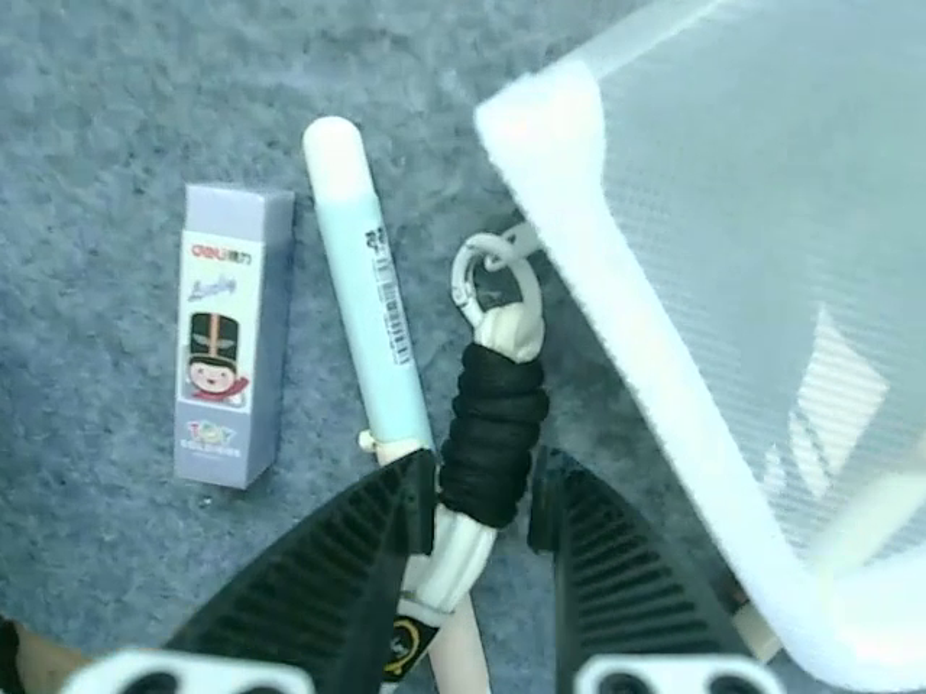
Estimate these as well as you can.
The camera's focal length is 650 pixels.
At its longest, the boxed eraser measures roughly 59 mm.
